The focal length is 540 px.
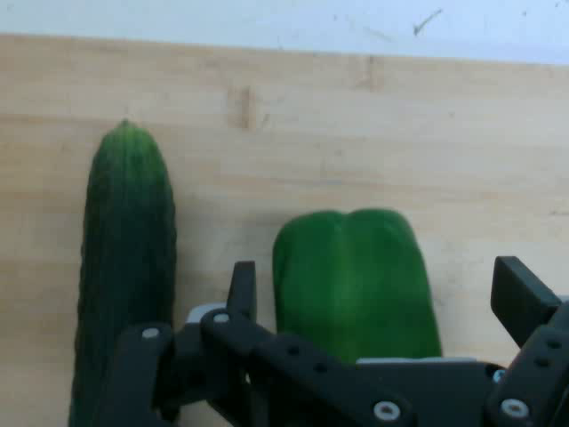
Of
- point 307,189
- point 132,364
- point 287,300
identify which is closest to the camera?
point 132,364

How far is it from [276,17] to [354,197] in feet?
0.38

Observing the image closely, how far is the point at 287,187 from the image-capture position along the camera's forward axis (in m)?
0.27

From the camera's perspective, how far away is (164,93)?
0.28 m

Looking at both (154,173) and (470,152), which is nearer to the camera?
(154,173)

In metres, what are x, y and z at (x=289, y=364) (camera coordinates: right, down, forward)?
(0.001, 0.031, 0.108)

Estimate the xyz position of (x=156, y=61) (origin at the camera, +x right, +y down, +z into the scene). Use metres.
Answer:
(-0.068, -0.080, 0.286)

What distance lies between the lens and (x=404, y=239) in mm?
215

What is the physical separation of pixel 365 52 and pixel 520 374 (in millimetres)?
227

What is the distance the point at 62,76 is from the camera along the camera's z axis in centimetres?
28.4

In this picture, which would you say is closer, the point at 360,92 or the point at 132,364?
the point at 132,364

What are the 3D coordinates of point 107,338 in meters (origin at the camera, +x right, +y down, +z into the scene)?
(-0.070, 0.050, 0.214)

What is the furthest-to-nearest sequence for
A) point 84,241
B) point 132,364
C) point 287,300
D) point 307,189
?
point 307,189 → point 84,241 → point 287,300 → point 132,364

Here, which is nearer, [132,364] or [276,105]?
[132,364]

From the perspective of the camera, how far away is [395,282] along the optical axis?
20.6 cm

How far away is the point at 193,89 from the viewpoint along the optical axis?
0.927 feet

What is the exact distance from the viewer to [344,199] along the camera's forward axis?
0.880 feet

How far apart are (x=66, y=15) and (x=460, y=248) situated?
24.9 cm

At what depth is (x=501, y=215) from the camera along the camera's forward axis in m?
0.27

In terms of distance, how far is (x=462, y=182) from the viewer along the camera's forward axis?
0.27 meters

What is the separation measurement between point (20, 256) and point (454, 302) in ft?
0.69

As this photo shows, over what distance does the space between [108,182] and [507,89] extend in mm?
204

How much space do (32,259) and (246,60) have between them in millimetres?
147
